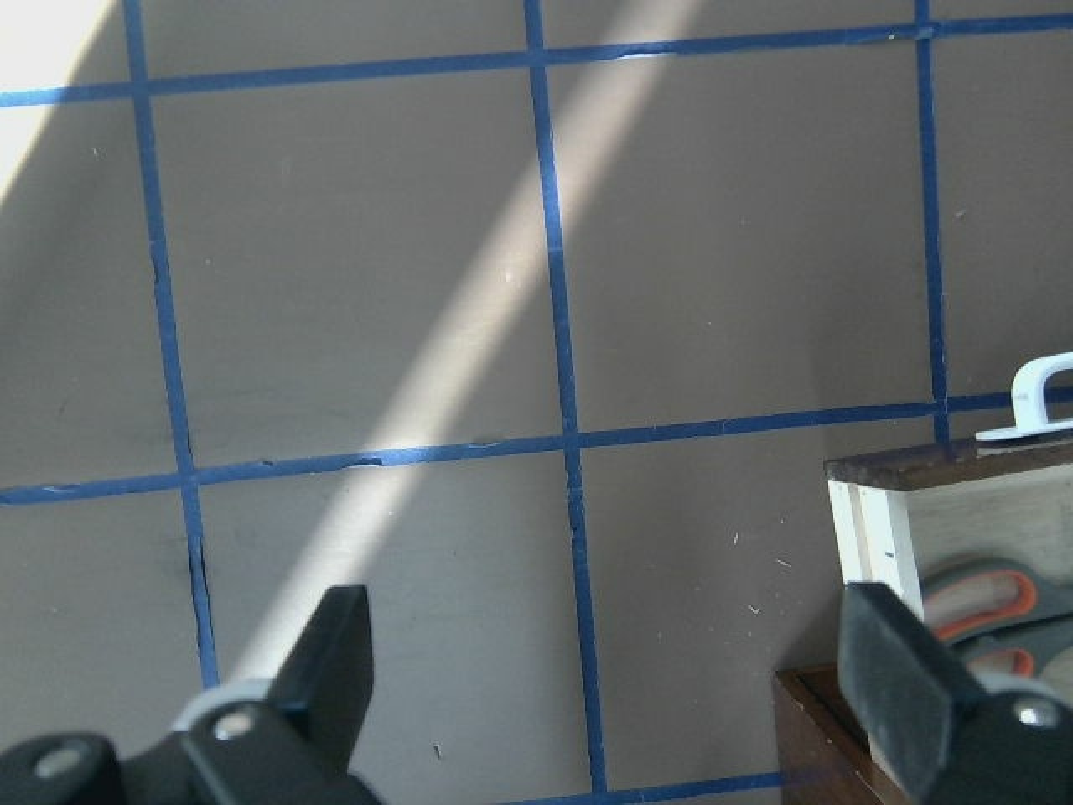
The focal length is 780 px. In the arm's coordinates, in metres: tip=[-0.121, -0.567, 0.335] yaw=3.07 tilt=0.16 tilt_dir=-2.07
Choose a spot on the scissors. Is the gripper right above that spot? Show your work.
Scissors: at (1000, 616)
Going straight down, the gripper lands at: (546, 430)
Error right in the image ≈ 0.214 m
Error up in the image ≈ -0.082 m
Image right, in the arm's axes = (cos(yaw), sin(yaw)) = (cos(3.07), sin(3.07)) = (-0.997, 0.072)
Image up, in the arm's axes = (-sin(yaw), cos(yaw)) = (-0.072, -0.997)
Move = error right × image right + error up × image up = 0.214 × (-0.997, 0.072) + (-0.082) × (-0.072, -0.997) = (-0.207, 0.097) m
New position = tip + move = (-0.121, -0.567) + (-0.207, 0.097) = (-0.328, -0.470) m
Length of the move = √((-0.207)² + 0.097²) = 0.229 m
Lined up (within 0.02 m)? 0.229 ≥ 0.02, so no
